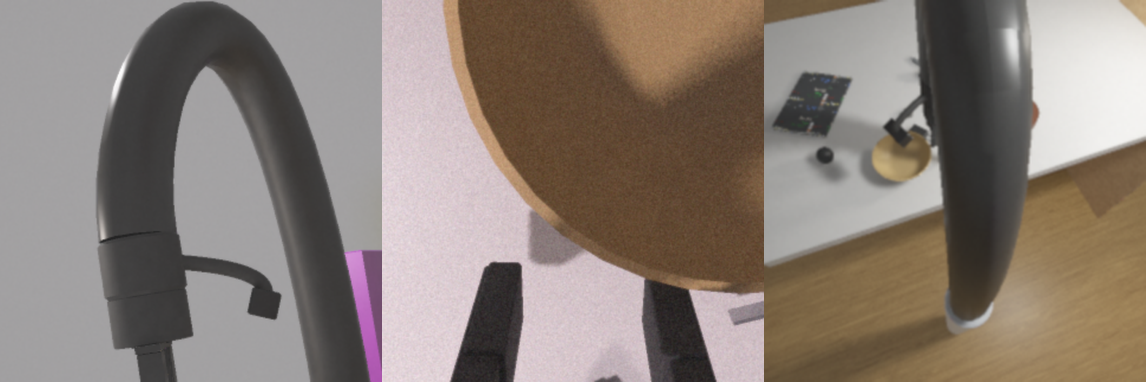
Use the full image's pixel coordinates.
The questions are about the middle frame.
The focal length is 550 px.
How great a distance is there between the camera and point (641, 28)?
0.475 feet

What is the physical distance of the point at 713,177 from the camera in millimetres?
152

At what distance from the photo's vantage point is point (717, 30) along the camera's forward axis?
14.5 cm

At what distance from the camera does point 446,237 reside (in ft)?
0.58

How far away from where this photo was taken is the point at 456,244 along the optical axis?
0.18 m

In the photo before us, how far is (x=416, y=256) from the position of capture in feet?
0.59

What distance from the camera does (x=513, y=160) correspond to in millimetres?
124
